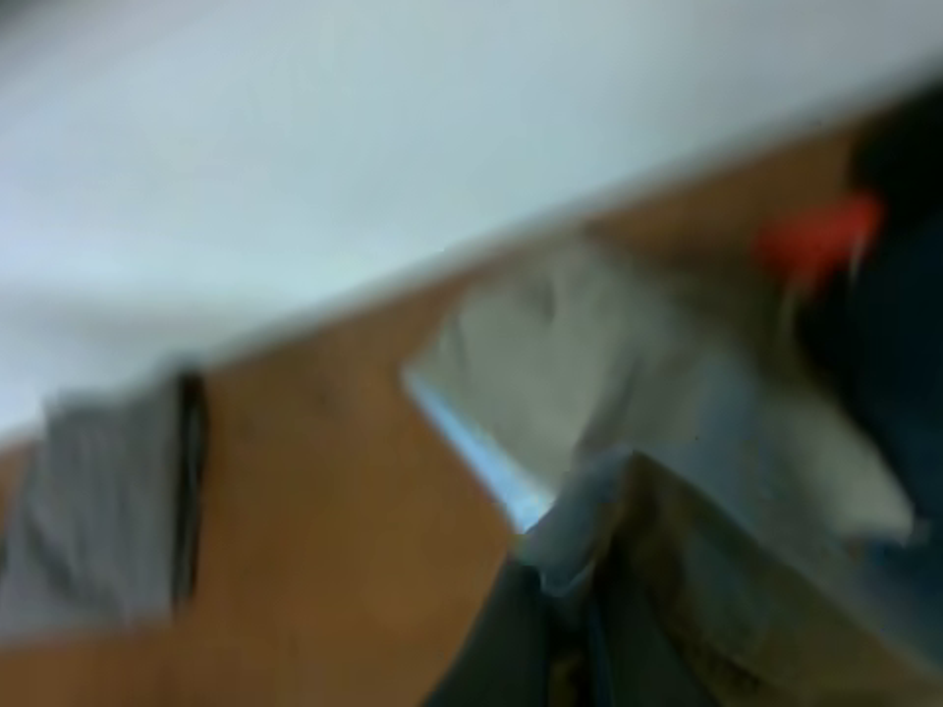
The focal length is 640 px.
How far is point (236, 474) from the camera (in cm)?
69.9
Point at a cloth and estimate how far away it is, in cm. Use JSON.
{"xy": [91, 570], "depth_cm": 69.9}
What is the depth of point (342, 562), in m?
0.612
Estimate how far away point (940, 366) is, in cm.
44.8
